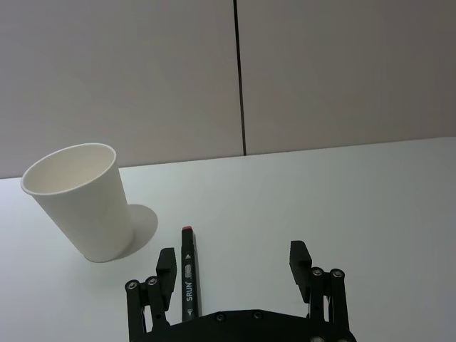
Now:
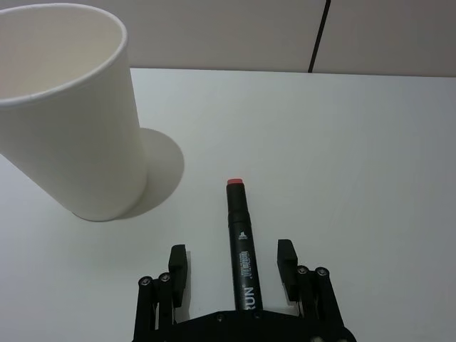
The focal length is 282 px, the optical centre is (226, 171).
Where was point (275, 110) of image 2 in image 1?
[218, 182]
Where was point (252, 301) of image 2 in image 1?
[192, 290]
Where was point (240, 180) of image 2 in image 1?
[190, 227]
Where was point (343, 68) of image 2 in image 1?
[265, 148]
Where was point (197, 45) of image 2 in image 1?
[166, 147]
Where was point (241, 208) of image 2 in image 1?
[188, 241]
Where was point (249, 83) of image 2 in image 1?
[202, 167]
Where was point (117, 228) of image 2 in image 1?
[114, 264]
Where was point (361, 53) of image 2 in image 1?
[274, 138]
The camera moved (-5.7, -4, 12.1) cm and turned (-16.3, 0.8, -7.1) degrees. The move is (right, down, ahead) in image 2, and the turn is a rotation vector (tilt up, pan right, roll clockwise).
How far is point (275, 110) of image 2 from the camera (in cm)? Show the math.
In image 1: (218, 182)
Lens distortion: small
Corrected for the turn = (218, 182) rotated by (16.3, -0.8, 7.1) degrees = (217, 99)
Disparity in x = 217 − 275 = -58 px
Pixels from centre = 217 − 226 = -9 px
Depth = (focal length × move right − pixels from centre × move ahead) / disparity = (282 × (-5.7) − (-9) × 12.1) / (-58) = (-1607.4 − (-108.9)) / (-58) = -1498.5 / (-58) = 25.8 cm
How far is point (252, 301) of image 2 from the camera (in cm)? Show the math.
In image 1: (192, 290)
Lens distortion: small
Corrected for the turn = (192, 290) rotated by (16.3, -0.8, 7.1) degrees = (182, 199)
Disparity in y = 199 − 301 = -102 px
Pixels from centre = 199 − 171 = 28 px
Depth = (focal length × move down − pixels from centre × move ahead) / disparity = (282 × (-4) − 28 × 12.1) / (-102) = (-1128 − 338.8) / (-102) = -1466.8 / (-102) = 14.4 cm
